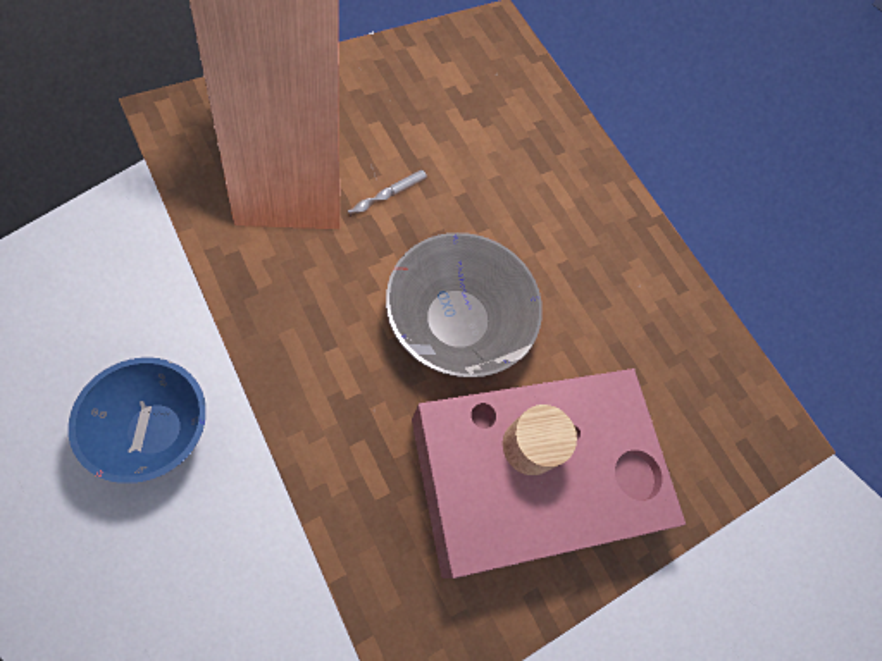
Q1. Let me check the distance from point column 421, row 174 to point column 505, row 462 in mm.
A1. 288

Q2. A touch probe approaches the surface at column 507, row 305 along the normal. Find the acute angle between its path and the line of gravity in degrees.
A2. 45

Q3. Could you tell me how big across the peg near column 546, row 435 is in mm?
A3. 43

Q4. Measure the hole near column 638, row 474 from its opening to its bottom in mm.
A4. 13

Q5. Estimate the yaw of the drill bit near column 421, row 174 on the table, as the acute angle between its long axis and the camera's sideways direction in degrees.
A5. 37

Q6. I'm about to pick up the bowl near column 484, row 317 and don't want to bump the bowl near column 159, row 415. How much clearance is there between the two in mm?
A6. 148

